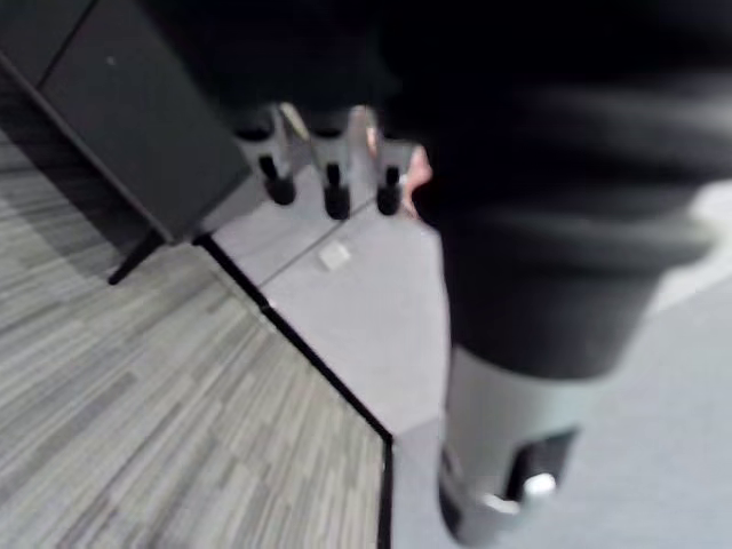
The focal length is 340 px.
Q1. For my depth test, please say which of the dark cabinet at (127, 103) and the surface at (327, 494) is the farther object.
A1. surface at (327, 494)

